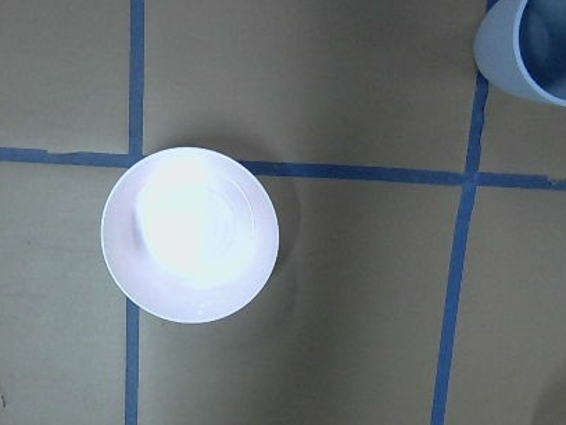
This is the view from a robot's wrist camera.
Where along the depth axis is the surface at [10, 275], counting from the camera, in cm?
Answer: Around 48.0 cm.
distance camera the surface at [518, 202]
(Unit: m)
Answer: Around 0.474 m.
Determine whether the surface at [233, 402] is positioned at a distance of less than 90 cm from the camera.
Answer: Yes.
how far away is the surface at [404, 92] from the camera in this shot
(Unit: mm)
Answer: Around 455 mm.
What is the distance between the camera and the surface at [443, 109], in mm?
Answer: Around 459 mm.
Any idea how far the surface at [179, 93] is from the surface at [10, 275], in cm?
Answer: Around 18.9 cm.
